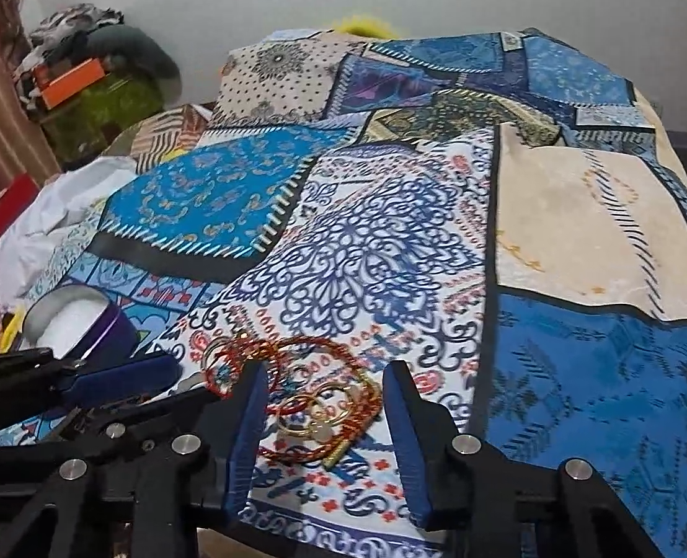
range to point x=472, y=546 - 50 mm
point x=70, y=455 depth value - 85 mm
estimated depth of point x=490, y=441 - 120 mm
